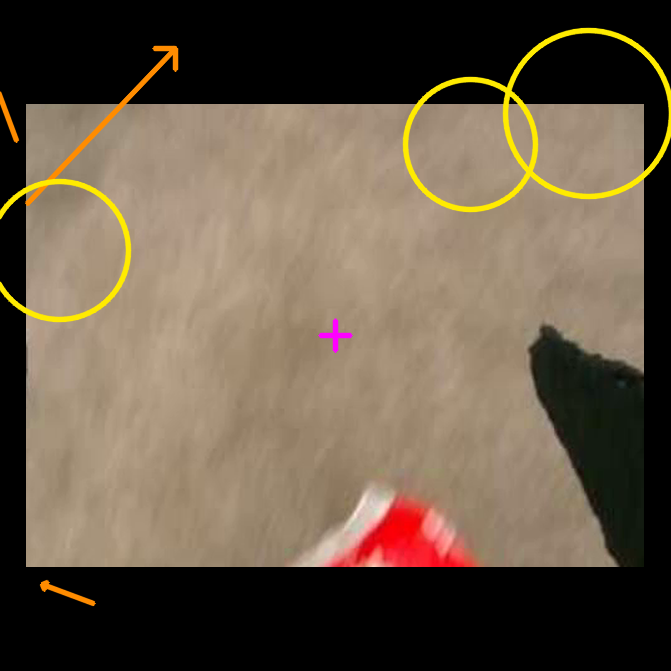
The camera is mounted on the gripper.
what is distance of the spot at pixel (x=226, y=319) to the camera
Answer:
About 0.535 m.
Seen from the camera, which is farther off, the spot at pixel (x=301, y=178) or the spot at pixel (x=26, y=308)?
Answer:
The spot at pixel (x=301, y=178).
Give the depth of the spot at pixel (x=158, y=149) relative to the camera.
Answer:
About 0.658 m.
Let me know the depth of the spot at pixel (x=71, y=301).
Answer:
About 0.544 m.
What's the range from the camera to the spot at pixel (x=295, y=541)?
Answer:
About 0.428 m.
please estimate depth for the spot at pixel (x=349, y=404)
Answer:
About 0.490 m.
